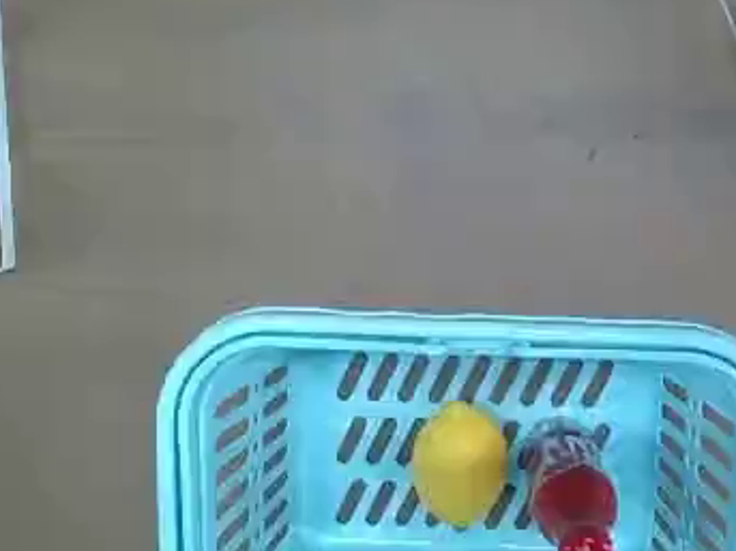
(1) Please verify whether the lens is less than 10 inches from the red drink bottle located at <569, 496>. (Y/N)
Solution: N.
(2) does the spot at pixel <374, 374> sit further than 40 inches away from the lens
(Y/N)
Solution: N.
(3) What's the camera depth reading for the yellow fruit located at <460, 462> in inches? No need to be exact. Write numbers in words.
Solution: Twenty-one inches.
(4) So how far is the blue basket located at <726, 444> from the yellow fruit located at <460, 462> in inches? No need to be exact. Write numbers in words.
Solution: Seven inches.
